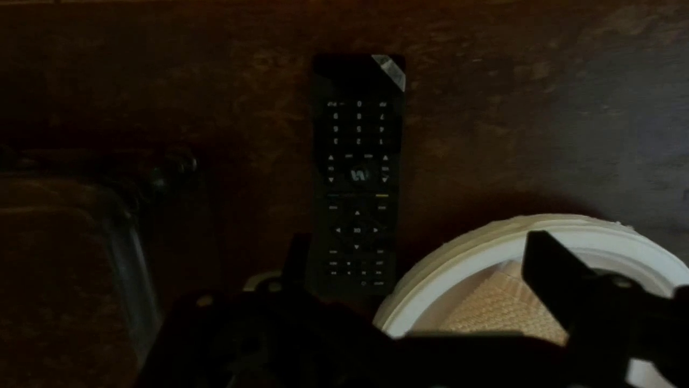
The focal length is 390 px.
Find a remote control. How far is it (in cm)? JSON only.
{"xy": [357, 93], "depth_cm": 23.2}
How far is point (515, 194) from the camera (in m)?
0.286
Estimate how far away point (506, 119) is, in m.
0.267
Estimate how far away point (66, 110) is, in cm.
25.6
